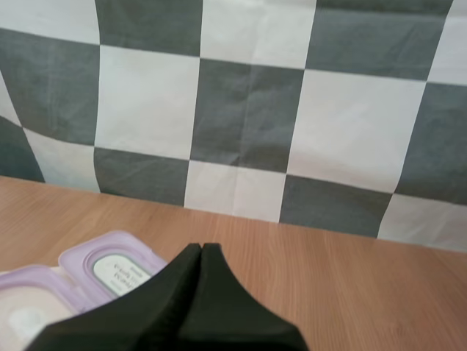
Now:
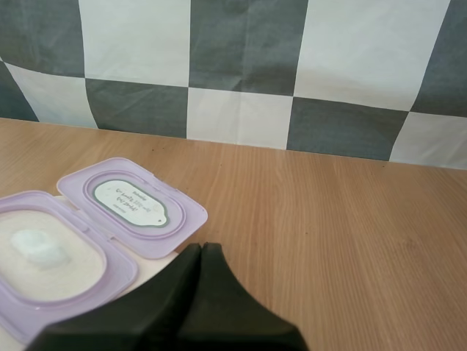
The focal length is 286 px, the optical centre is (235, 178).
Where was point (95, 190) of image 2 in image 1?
[95, 265]
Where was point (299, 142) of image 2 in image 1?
[291, 216]
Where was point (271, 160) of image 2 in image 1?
[264, 232]
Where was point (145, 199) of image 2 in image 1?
[142, 275]
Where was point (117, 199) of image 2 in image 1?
[115, 275]
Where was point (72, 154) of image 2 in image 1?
[72, 218]
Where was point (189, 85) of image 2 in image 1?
[190, 158]
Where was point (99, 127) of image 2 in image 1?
[101, 191]
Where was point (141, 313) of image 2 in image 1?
on the gripper
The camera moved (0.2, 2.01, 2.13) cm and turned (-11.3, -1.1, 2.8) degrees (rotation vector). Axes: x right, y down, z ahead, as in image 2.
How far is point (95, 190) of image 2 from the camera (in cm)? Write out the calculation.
Same point in image 1: (95, 265)
Lens distortion: small
Corrected for the turn = (95, 265) rotated by (11.3, 1.1, -2.8) degrees = (110, 212)
Disparity in y = 212 - 190 = 22 px
Pixels from centre = 212 - 178 = 34 px
Depth = (focal length × move down - pixels from centre × move ahead) / disparity = (286 × 2.01 - 34 × 2.13) / 22 = (574.86 - 72.42) / 22 = 502.44 / 22 = 22.8 cm
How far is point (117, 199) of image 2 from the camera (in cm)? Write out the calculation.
Same point in image 1: (115, 275)
Lens distortion: small
Corrected for the turn = (115, 275) rotated by (11.3, 1.1, -2.8) degrees = (130, 220)
Disparity in y = 220 - 199 = 21 px
Pixels from centre = 220 - 178 = 42 px
Depth = (focal length × move down - pixels from centre × move ahead) / disparity = (286 × 2.01 - 42 × 2.13) / 21 = (574.86 - 89.46) / 21 = 485.4 / 21 = 23.1 cm
